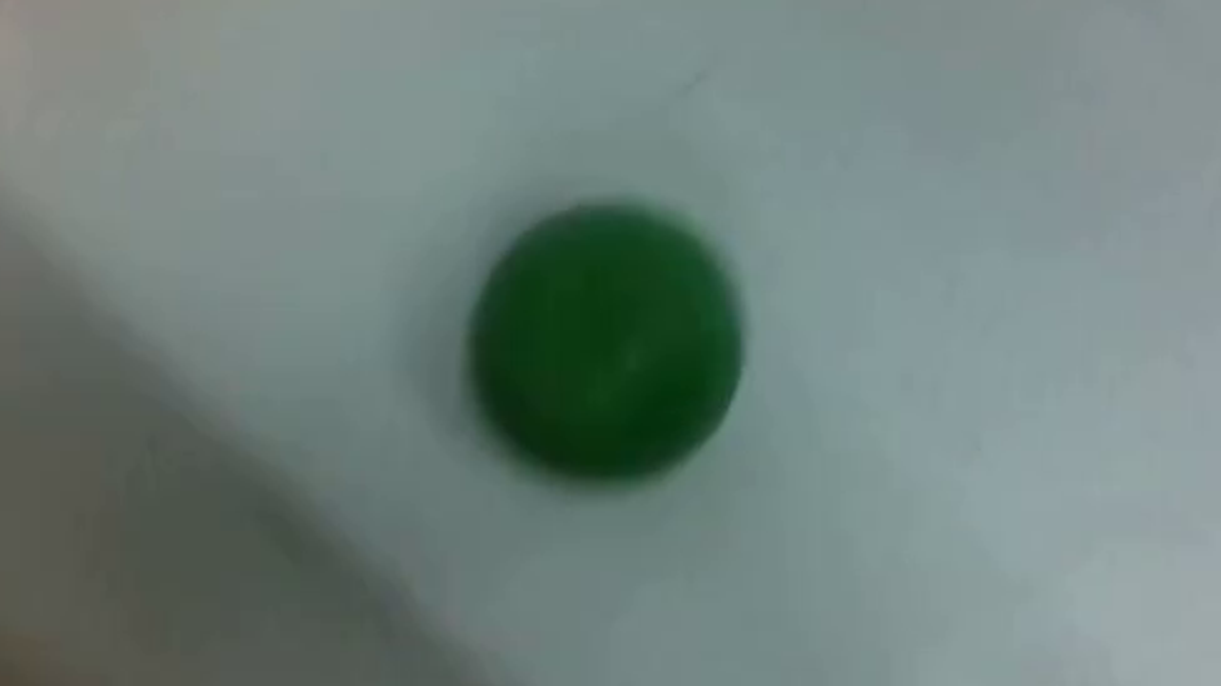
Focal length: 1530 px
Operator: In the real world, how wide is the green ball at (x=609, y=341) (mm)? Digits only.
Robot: 44
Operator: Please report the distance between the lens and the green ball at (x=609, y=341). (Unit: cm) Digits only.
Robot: 24.1
